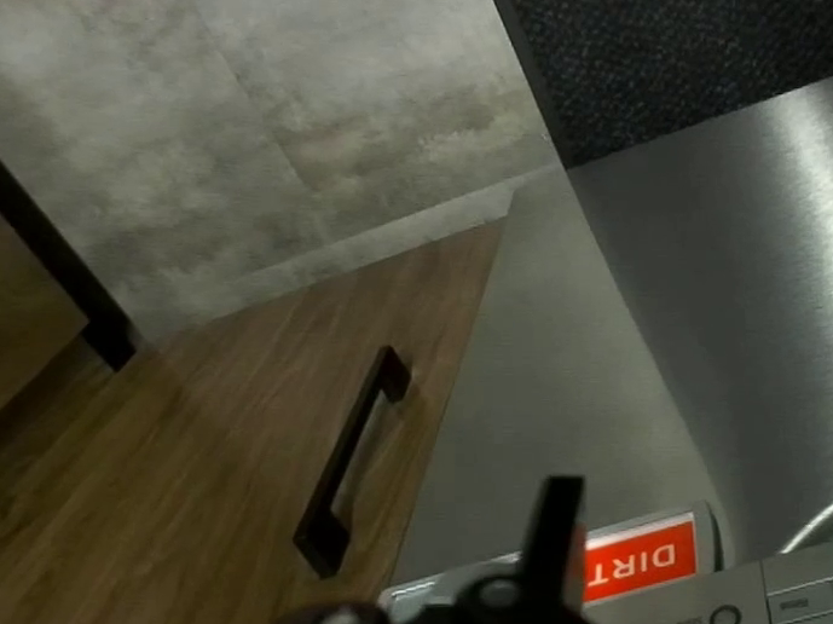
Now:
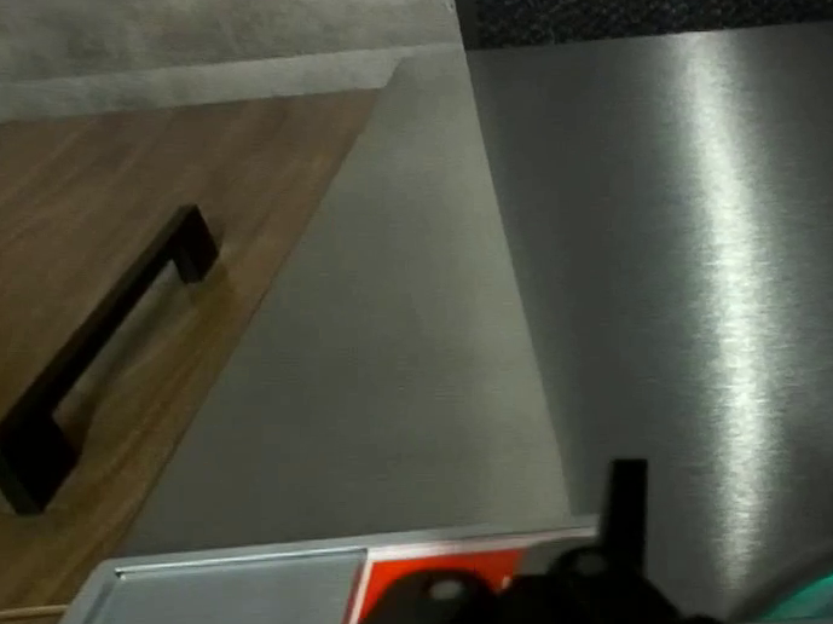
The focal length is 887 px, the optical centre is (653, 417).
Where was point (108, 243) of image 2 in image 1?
[334, 385]
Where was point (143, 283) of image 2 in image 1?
[366, 410]
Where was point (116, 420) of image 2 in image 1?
[368, 507]
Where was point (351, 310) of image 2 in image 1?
[509, 398]
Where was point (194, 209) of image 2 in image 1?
[388, 348]
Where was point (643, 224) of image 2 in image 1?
[714, 285]
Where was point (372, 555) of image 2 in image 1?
hidden
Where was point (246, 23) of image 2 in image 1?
[396, 190]
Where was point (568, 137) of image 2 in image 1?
[652, 225]
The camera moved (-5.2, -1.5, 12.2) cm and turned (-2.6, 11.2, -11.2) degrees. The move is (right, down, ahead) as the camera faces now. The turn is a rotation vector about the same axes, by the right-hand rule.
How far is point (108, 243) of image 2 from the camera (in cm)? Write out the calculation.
In image 1: (334, 385)
Lens distortion: small
Without the rotation = (334, 385) rotated by (2.6, -11.2, 11.2) degrees = (138, 254)
Disparity in x = 138 - 108 = 30 px
Pixels from centre = 138 - 653 = -515 px
Depth = (focal length * move right - pixels from centre * move ahead) / disparity = (887 * (-5.2) - (-515) * 12.2) / 30 = (-4612.4 - (-6283)) / 30 = 1670.6 / 30 = 55.7 cm
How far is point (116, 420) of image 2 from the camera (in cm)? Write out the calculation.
In image 1: (368, 507)
Lens distortion: small
Without the rotation = (368, 507) rotated by (2.6, -11.2, 11.2) degrees = (153, 393)
Disparity in x = 153 - 116 = 37 px
Pixels from centre = 153 - 653 = -500 px
Depth = (focal length * move right - pixels from centre * move ahead) / disparity = (887 * (-5.2) - (-500) * 12.2) / 37 = (-4612.4 - (-6100)) / 37 = 1487.6 / 37 = 40.2 cm
